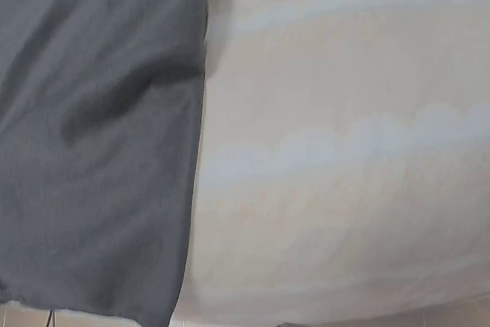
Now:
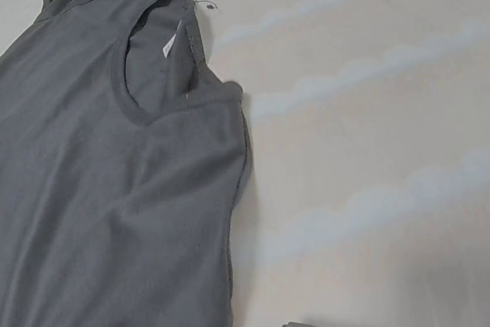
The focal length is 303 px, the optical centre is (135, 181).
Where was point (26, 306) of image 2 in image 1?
[12, 96]
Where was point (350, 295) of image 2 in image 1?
[307, 54]
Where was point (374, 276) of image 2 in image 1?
[328, 44]
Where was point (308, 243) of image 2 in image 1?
[272, 24]
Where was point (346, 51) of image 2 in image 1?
out of view
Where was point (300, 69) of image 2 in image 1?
out of view
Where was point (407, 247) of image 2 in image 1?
[356, 30]
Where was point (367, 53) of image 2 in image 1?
out of view
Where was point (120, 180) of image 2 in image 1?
out of view
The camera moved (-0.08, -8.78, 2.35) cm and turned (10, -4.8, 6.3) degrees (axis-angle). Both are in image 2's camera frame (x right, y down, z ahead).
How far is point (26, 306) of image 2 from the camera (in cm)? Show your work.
In image 1: (12, 96)
Lens distortion: too large to triangulate
Depth by eye ≈ 16.7 cm
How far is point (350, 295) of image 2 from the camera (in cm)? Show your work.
In image 1: (307, 54)
Lens distortion: too large to triangulate
Depth by eye ≈ 9.7 cm
